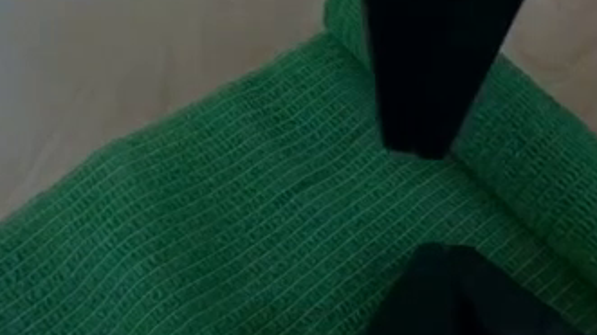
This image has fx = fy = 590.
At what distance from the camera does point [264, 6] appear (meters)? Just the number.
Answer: 0.14
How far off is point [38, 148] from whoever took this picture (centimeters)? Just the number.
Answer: 12
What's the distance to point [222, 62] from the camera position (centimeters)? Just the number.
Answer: 13
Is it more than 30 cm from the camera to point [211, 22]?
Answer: No.
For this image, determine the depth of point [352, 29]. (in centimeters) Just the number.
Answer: 12
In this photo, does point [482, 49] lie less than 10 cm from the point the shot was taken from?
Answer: Yes.
